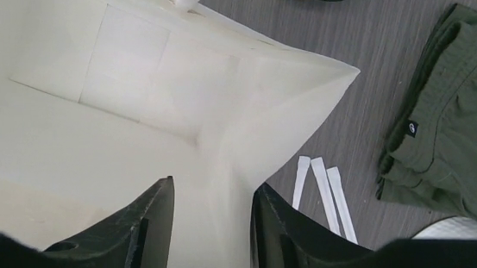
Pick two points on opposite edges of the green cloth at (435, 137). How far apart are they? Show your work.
True span ≈ 23.0 cm
Opposite edges: (435, 28), (435, 209)
Span in the image = 209 − 28 = 181 px
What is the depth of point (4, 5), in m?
0.297
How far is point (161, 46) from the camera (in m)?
0.346
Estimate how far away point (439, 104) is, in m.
0.375
